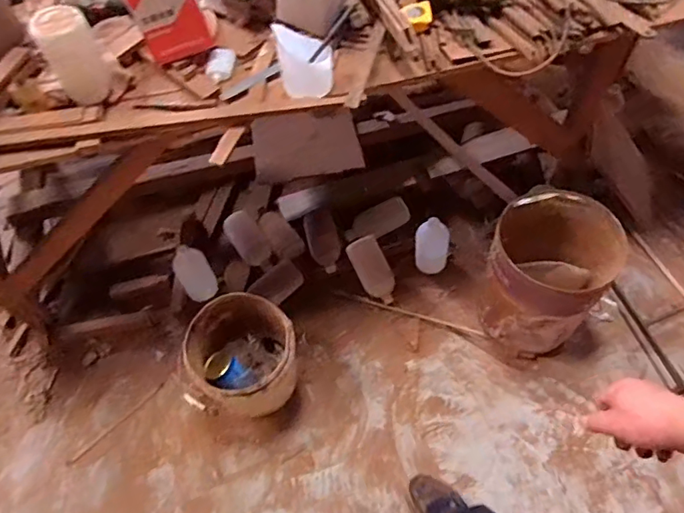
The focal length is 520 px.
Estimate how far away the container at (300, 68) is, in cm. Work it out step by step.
Edge pixels: (297, 31), (297, 99)
True size ≈ 12.5 cm
Apparent size = 99 − 31 = 68 px
Distance = focal length × true size ÷ apparent size = 520 × 12.5 ÷ 68 = 95.6 cm
